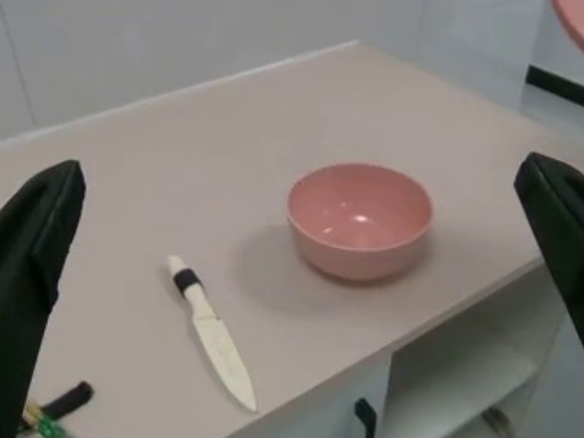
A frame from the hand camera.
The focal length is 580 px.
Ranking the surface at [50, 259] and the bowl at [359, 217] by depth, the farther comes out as the bowl at [359, 217].
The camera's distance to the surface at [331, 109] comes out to 36.0 inches.
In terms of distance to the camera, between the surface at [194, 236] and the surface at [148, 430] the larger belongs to the surface at [194, 236].
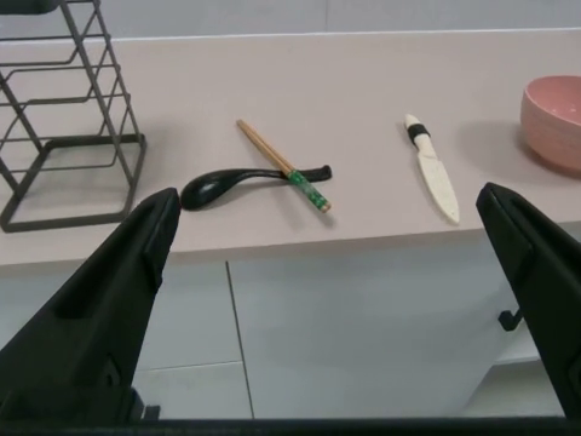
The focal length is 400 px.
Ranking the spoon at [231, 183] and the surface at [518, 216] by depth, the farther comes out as the spoon at [231, 183].
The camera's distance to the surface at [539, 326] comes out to 3.8 inches.
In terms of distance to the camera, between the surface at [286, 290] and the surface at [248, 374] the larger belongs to the surface at [248, 374].
